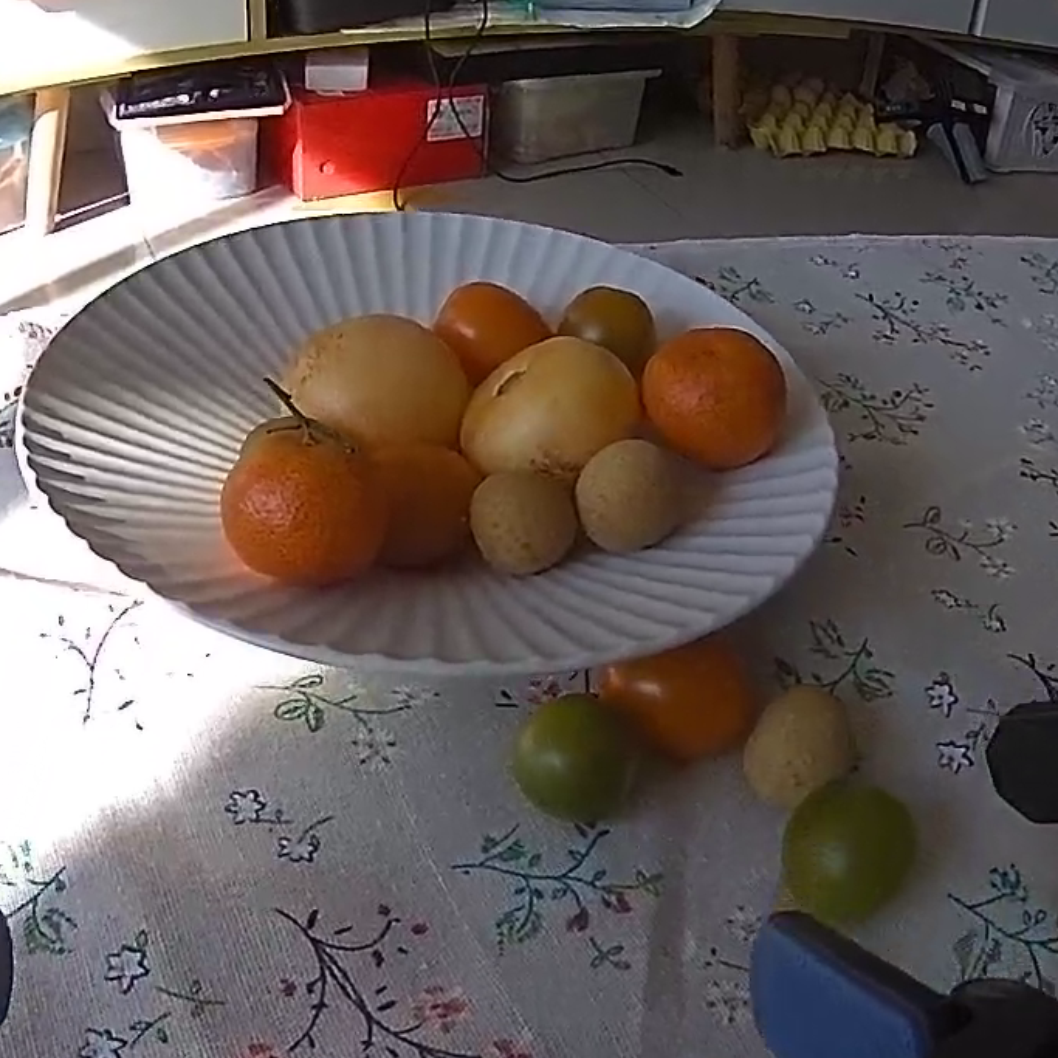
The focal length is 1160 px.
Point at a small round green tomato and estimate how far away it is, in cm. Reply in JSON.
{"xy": [575, 745], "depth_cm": 23.3}
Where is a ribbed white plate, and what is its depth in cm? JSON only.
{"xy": [146, 395], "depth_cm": 30.2}
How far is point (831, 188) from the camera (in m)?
1.292
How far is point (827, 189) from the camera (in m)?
1.283
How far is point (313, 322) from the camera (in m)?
0.340
